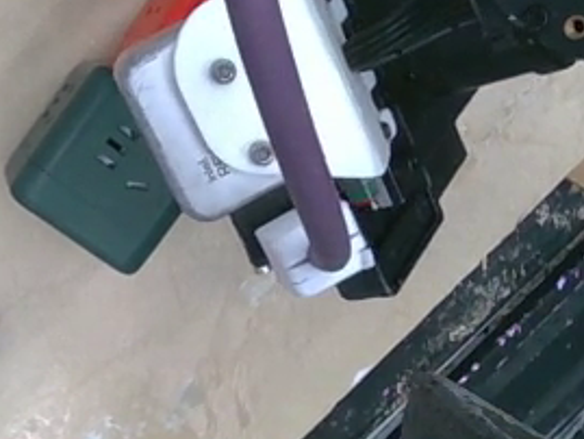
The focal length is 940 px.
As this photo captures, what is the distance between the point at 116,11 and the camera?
372 millimetres

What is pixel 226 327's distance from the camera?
0.413 metres

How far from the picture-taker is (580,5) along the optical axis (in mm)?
173

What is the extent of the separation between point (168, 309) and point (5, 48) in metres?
0.129

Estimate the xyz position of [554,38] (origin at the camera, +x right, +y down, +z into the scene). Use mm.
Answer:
(47, -33, 178)

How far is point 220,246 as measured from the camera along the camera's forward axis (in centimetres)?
40.5

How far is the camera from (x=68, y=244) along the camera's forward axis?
38.1 centimetres

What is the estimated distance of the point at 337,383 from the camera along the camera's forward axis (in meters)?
0.438

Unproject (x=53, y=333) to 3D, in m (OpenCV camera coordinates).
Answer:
(-0.102, 0.048, 0.386)

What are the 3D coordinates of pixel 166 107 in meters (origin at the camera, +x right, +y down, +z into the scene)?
(-0.028, -0.024, 0.199)

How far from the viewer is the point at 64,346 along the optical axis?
15.32 inches

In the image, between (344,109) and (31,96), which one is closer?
(344,109)

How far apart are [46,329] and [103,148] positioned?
0.102 meters

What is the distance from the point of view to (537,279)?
1.569 feet

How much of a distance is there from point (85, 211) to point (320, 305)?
0.139m

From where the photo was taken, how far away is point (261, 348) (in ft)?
1.382

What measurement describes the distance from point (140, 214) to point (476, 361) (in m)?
0.211

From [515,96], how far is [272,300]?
0.145m
